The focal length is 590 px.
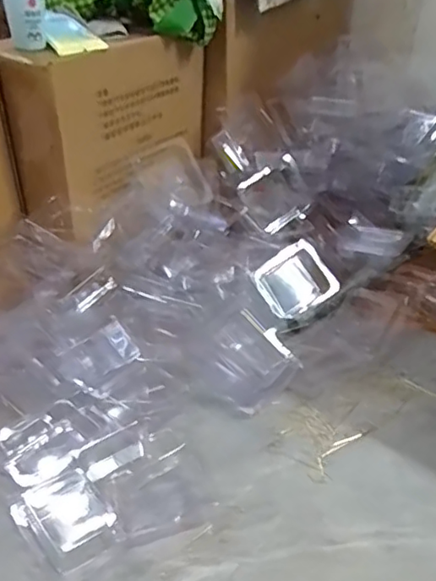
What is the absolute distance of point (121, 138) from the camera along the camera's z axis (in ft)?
2.376

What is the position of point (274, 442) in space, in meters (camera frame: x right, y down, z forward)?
(0.053, 0.145, 0.544)

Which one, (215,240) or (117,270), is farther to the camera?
(215,240)

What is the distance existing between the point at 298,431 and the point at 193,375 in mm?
120

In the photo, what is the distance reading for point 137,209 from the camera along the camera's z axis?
0.723 metres

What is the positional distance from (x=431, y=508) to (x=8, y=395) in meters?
0.402

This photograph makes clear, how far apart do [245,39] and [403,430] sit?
0.548 metres

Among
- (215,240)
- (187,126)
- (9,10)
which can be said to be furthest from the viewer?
(187,126)

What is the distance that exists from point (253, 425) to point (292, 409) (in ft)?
0.155

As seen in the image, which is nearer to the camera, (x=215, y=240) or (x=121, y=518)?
(x=121, y=518)

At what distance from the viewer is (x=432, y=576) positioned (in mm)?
424

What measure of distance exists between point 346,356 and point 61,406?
1.031 feet

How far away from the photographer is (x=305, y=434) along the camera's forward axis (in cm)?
55.2

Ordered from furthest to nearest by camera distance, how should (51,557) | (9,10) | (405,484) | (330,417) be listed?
(9,10), (330,417), (405,484), (51,557)

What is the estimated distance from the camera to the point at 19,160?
666 millimetres

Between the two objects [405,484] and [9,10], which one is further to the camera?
[9,10]

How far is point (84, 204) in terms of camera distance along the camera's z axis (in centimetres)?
68.5

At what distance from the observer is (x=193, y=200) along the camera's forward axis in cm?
75.2

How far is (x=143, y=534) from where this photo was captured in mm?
451

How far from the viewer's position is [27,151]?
660 mm

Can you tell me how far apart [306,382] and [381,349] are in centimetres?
11.2

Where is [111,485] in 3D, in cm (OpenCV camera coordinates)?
(-9.2, 16.8, 48.7)

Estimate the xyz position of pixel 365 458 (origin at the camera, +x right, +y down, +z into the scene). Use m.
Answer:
(0.136, 0.155, 0.526)
